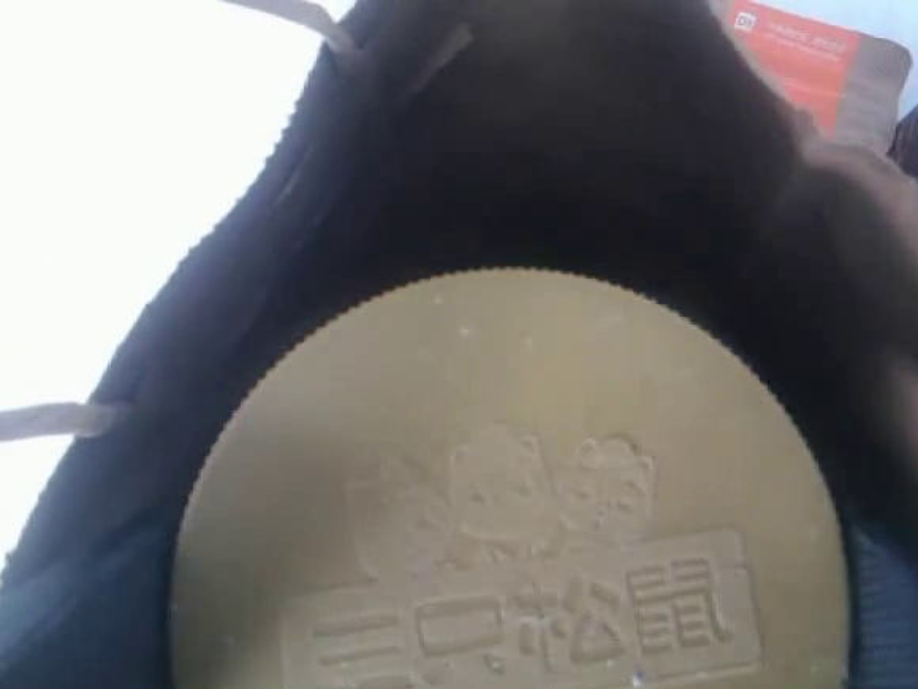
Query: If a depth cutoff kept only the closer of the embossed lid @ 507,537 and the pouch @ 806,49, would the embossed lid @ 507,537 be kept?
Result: yes
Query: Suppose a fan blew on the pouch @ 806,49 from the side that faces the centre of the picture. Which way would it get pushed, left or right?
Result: right
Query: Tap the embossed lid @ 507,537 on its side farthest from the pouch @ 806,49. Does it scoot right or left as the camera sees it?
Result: right
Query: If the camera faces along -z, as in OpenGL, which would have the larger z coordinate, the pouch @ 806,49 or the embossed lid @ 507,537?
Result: the embossed lid
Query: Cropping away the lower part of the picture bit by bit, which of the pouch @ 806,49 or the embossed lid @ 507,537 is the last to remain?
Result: the pouch
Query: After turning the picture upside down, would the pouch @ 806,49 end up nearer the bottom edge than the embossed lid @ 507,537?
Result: yes
